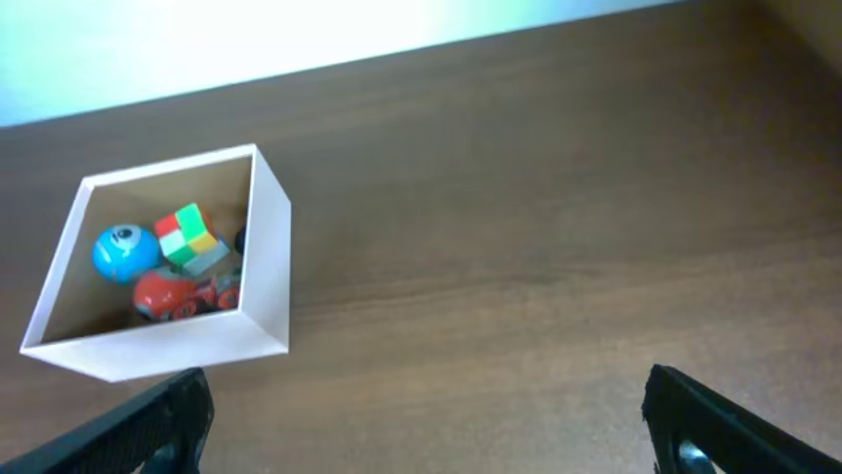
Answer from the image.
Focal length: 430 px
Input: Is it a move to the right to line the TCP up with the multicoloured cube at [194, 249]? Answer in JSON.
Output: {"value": false}
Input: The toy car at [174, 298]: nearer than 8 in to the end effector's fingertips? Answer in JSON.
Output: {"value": false}
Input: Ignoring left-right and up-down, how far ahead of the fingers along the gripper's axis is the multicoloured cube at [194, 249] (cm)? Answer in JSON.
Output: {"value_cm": 33.4}
